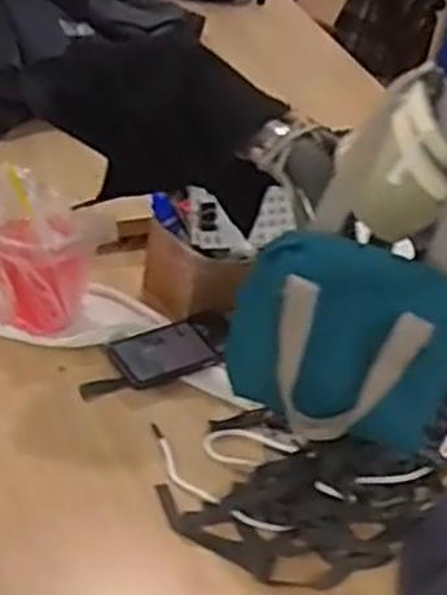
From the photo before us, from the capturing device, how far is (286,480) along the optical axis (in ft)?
2.615

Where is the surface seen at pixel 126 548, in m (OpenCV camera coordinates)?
(-0.092, 0.238, 0.750)

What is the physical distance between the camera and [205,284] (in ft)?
3.191

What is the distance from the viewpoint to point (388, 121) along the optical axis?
667mm

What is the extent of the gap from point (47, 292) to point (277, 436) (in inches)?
11.77

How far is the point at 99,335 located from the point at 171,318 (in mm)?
110

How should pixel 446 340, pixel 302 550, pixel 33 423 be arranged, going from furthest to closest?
1. pixel 33 423
2. pixel 302 550
3. pixel 446 340

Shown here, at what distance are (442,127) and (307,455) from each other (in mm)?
351

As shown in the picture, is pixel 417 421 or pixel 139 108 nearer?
pixel 417 421

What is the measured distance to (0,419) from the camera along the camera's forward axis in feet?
2.784

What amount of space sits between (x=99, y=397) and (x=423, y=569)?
381 mm

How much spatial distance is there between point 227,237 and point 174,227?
0.065 meters

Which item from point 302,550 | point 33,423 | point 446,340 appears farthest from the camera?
point 33,423

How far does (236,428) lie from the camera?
0.879m

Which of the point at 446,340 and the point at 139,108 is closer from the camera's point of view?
the point at 446,340

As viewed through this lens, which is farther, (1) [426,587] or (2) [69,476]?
(2) [69,476]

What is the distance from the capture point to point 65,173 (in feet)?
3.706

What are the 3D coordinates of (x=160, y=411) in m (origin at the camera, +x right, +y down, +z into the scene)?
(-0.069, 0.124, 0.884)

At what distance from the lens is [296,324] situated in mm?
686

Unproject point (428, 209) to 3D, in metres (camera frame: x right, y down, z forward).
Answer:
(0.168, -0.069, 0.709)

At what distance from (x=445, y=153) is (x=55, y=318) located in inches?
18.58

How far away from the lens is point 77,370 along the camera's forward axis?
913 mm

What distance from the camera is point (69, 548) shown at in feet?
2.437
